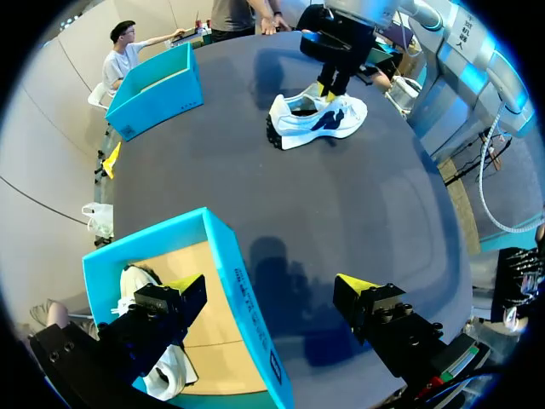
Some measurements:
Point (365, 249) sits 12.9 in from the camera.
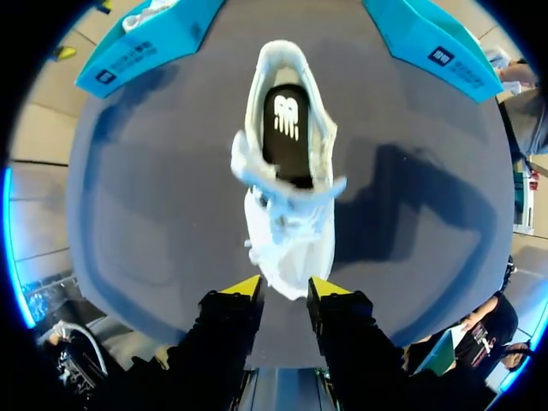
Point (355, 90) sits 9.2 in from the camera.
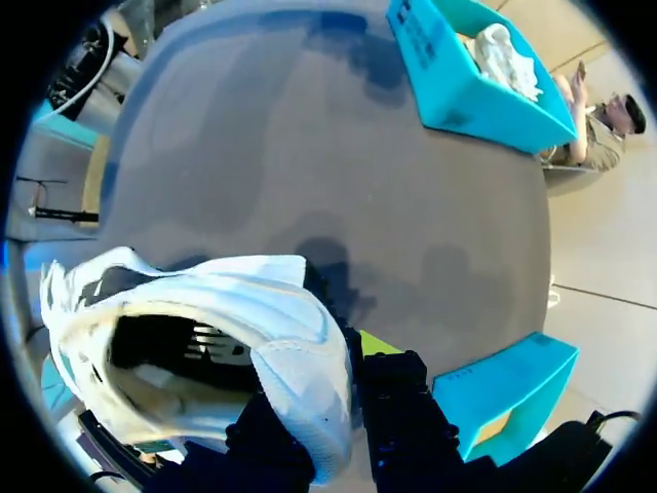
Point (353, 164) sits 10.5 in from the camera.
